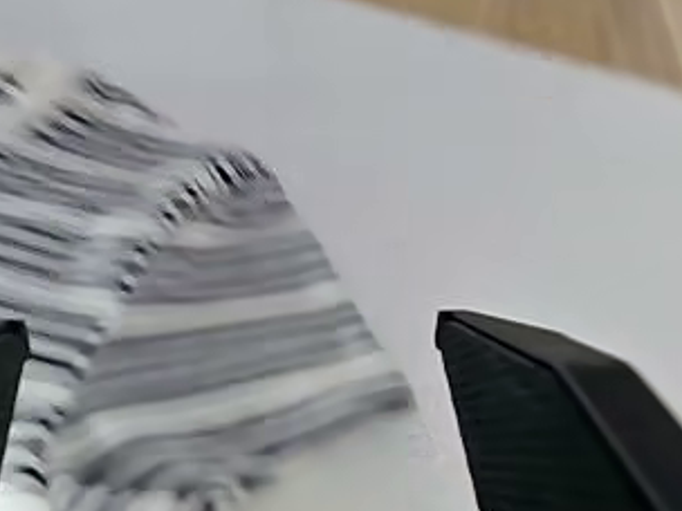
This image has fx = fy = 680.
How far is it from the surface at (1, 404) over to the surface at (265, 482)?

~10.1 cm

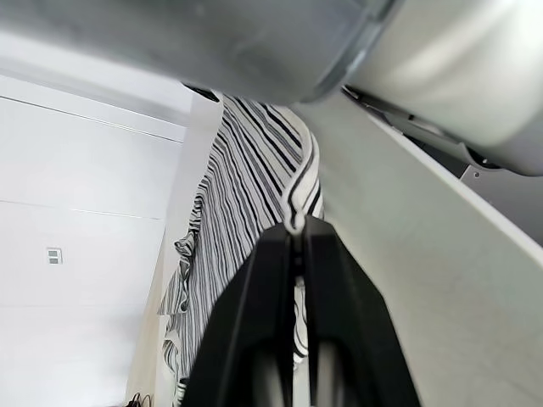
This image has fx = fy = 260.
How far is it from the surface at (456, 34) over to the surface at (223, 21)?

~9.2 cm

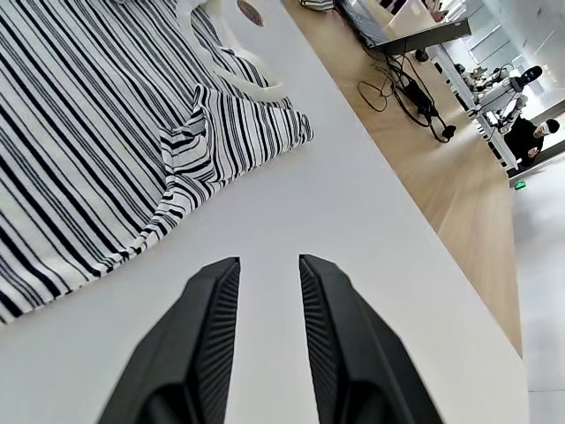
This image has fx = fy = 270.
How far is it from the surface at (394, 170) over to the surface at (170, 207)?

~40.3 cm

